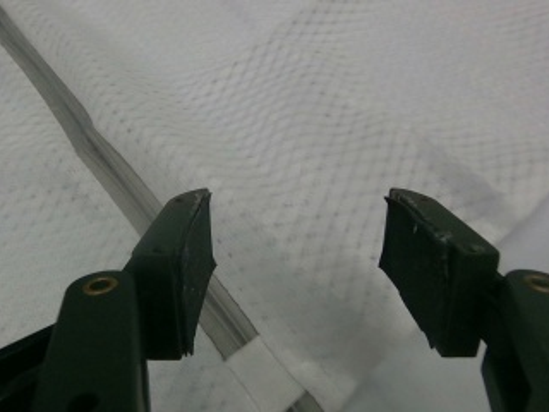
Question: Give me the depth of point (436, 260). Reply in plain English.
Answer: Depth: 0.077 m.

Question: How far back from the lens is point (369, 129)? Reply in plain English.
Answer: About 0.160 m.

Question: Point (155, 114) is how far from the camera? Reply in plain English.
Answer: Looks like 0.164 m.

Question: Judging from the image, how far is point (229, 64) from point (155, 114)? Reply in plain English.
Answer: I'd say 0.047 m.

Question: How far away from the viewer does point (277, 249) sit? Reply in plain English.
Answer: The camera is 0.134 m from point (277, 249).

Question: Between point (211, 253) and point (168, 339), which is nearer the lens? Reply in plain English.
Answer: Point (168, 339), I think.

Question: Let me know the depth of point (229, 64). Reply in plain English.
Answer: About 0.185 m from the camera.

